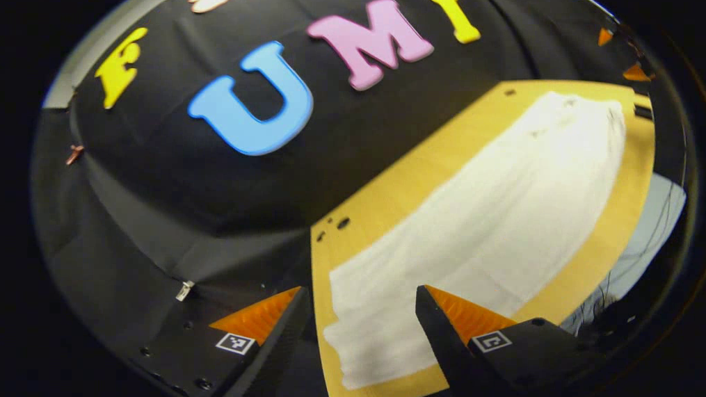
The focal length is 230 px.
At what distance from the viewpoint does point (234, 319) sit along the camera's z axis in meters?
0.082

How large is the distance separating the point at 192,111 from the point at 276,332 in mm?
637

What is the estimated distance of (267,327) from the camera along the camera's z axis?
81 millimetres

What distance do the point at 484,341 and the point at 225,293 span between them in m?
0.807

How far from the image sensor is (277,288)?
2.370ft

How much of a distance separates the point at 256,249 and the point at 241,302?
0.239 metres

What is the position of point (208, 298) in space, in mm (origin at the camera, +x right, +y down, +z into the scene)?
(-501, 398, 577)

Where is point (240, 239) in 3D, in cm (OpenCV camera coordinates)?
(-37.3, 15.7, 66.0)

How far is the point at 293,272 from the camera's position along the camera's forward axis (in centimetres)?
74.6

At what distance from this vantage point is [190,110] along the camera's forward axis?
1.445 feet

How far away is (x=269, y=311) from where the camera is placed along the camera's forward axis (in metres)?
0.096

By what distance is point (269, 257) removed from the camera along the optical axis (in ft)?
2.309

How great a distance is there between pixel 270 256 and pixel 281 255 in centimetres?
3.7

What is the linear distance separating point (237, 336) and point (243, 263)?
2.293 feet

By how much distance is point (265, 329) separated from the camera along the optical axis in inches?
3.10

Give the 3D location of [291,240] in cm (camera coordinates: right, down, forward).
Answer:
(-21.2, 16.8, 73.9)

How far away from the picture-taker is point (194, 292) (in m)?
0.551

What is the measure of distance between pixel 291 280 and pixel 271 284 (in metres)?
0.078
